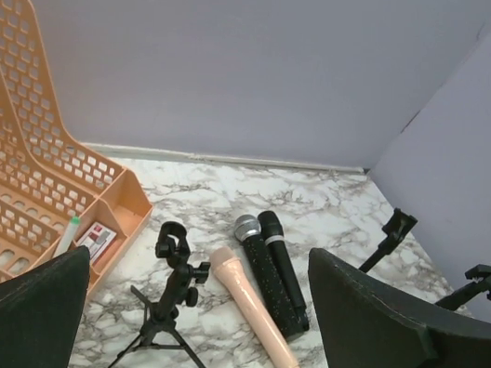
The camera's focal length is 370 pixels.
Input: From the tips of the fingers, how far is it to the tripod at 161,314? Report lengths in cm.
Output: approx 28.8 cm
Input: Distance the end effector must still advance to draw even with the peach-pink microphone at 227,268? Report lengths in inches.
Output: Close to 8.7 in.
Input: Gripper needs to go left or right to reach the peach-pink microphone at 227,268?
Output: I'm going with right.
